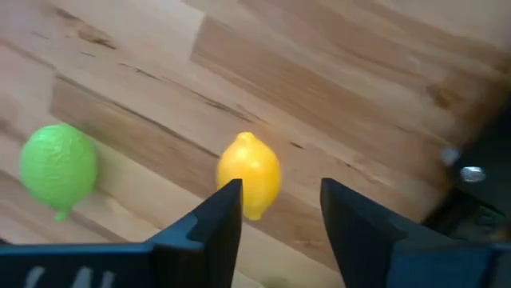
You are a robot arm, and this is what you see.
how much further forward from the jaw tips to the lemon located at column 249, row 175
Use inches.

1.9 in.

